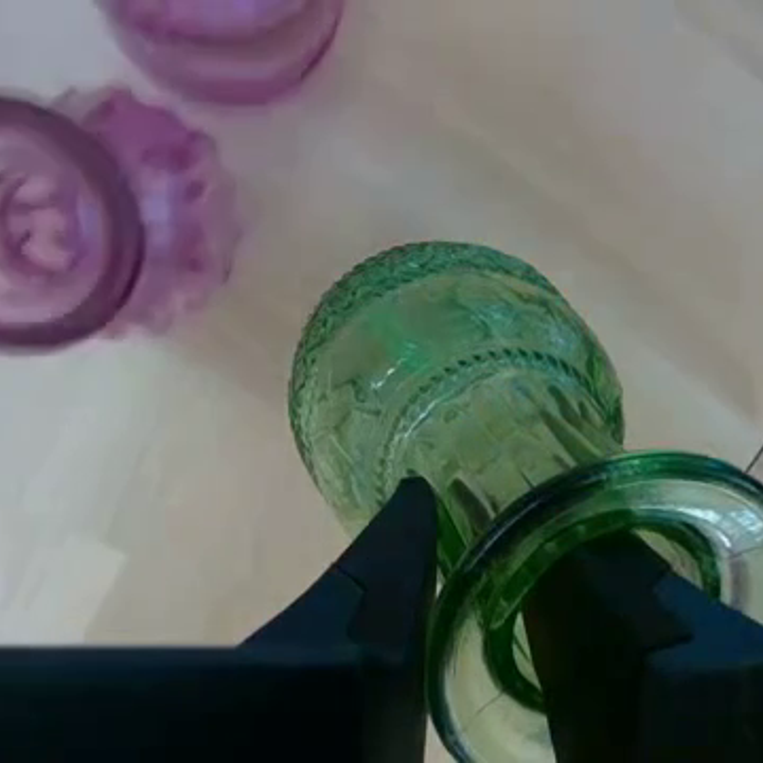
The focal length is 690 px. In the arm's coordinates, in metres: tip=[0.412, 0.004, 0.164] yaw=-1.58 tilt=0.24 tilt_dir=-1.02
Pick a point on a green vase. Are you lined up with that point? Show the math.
Green vase: at (456, 384)
Going straight down, the gripper lands at: (472, 507)
Offset right in the image ≈ 0.003 m
Offset up in the image ≈ 0.016 m
Image right, in the arm's axes = (cos(yaw), sin(yaw)) = (cos(-1.58), sin(-1.58)) = (-0.009, -1.000)
Image up, in the arm's axes = (-sin(yaw), cos(yaw)) = (1.000, -0.009)
Move = offset right · image right + offset up · image up = 0.003 · (-0.009, -1.000) + 0.016 · (1.000, -0.009) = (0.016, -0.003) m
New position = tip + move = (0.412, 0.004) + (0.016, -0.003) = (0.428, 0.001) m
Distance to move = √(0.016² + (-0.003)²) = 0.016 m
Lined up (within 0.02 m)? 0.016 < 0.02, so yes
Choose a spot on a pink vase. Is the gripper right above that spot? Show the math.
Pink vase: at (229, 51)
Going straight down, the gripper lands at: (472, 507)
Offset right in the image ≈ -0.038 m
Offset up in the image ≈ 0.094 m
Image right, in the arm's axes = (cos(yaw), sin(yaw)) = (cos(-1.58), sin(-1.58)) = (-0.009, -1.000)
Image up, in the arm's axes = (-sin(yaw), cos(yaw)) = (1.000, -0.009)
Move = offset right · image right + offset up · image up = -0.038 · (-0.009, -1.000) + 0.094 · (1.000, -0.009) = (0.094, 0.037) m
New position = tip + move = (0.412, 0.004) + (0.094, 0.037) = (0.506, 0.041) m
Distance to move = √(0.094² + 0.037²) = 0.101 m
Lined up (within 0.02 m)? 0.101 ≥ 0.02, so no
